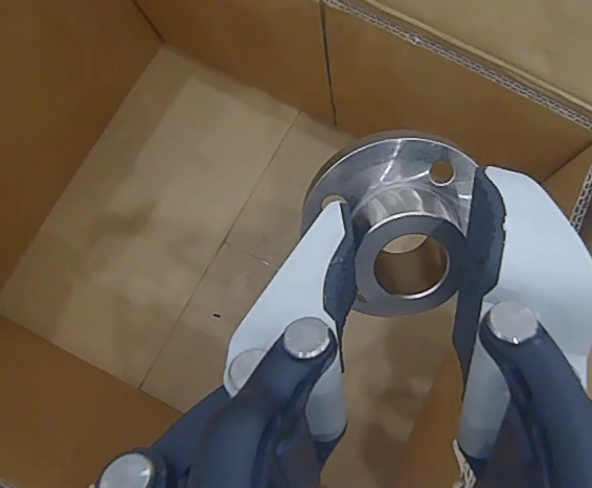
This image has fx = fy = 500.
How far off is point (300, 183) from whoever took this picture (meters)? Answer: approx. 0.372 meters
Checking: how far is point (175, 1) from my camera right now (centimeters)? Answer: approx. 31.2 centimeters
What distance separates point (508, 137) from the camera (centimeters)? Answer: approx. 24.6 centimeters
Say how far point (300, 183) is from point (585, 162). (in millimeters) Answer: approx. 210 millimeters
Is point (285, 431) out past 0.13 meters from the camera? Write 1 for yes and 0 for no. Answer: 0
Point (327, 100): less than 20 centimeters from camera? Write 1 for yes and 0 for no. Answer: 0
